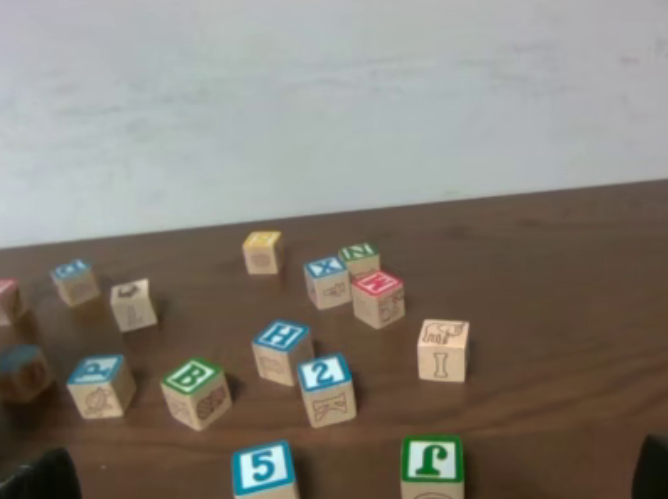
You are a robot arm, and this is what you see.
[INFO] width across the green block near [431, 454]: 2.9 centimeters
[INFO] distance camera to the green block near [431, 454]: 27.2 centimeters
